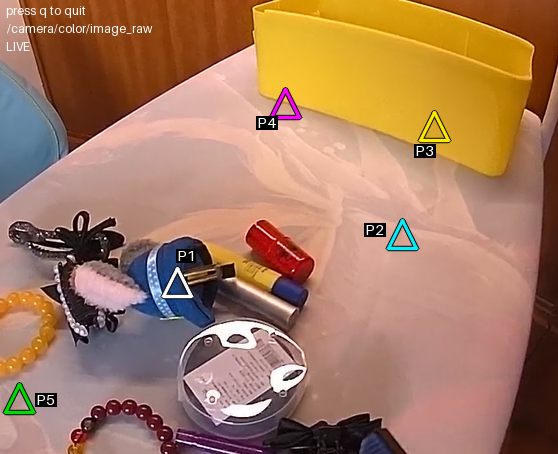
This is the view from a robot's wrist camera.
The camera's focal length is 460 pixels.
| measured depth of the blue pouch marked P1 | 26 cm |
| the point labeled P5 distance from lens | 25 cm |
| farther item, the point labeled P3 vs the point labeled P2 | the point labeled P3 |
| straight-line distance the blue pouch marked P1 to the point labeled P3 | 35 cm |
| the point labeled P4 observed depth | 57 cm |
